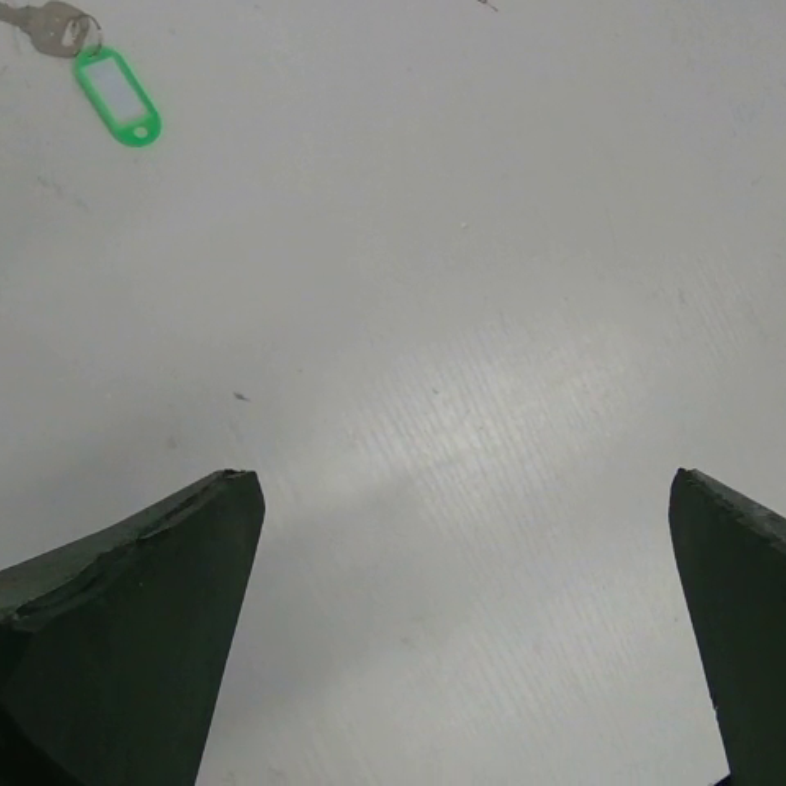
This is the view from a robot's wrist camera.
> If we cropped this photo down to only its left half, would the silver key at (56, 41) still be in it?
yes
> Suppose the silver key at (56, 41) were carried across to the other side of the gripper. Would the gripper then be to the left of it, as the camera sees it?
yes
